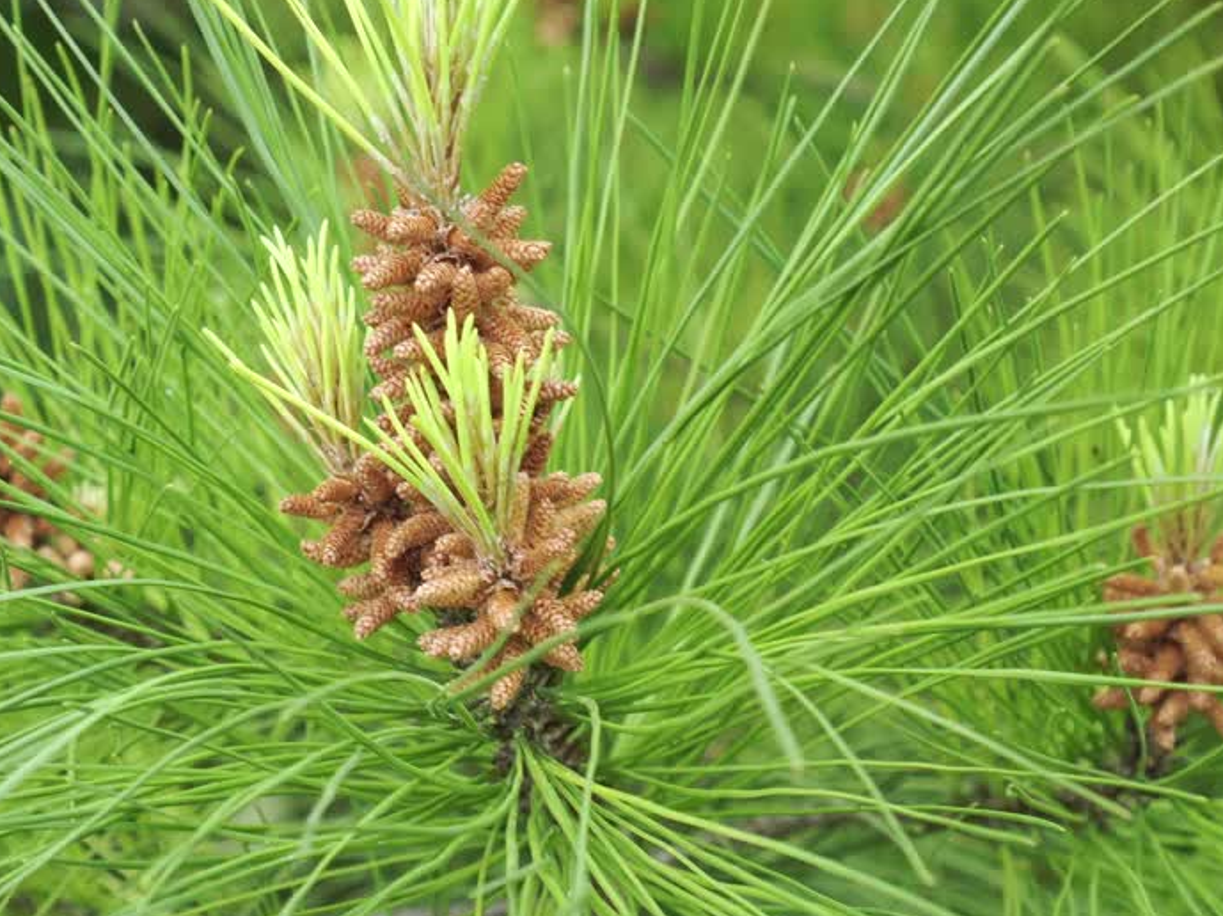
[request] What would a ruler say the cluster of brown cones at <398, 513> is, lengthwise? Use m. Roughly is fine.
[reply] 0.07 meters.
[request] For this image, determine the depth of the cluster of brown cones at <398, 513>. Use m. Roughly is fine.
[reply] 0.36 meters.
[request] I'd like to know the width of the cluster of brown cones at <398, 513>. Use m. Roughly is fine.
[reply] 0.05 meters.
